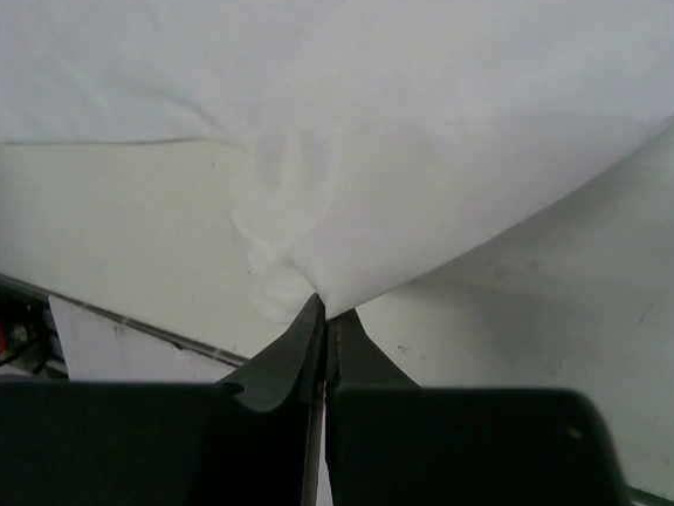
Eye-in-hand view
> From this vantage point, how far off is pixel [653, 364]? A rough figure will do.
20 centimeters
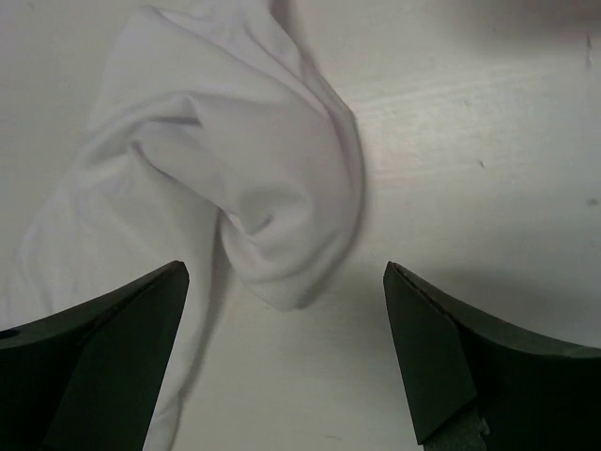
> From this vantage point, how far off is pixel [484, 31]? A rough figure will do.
18 centimeters
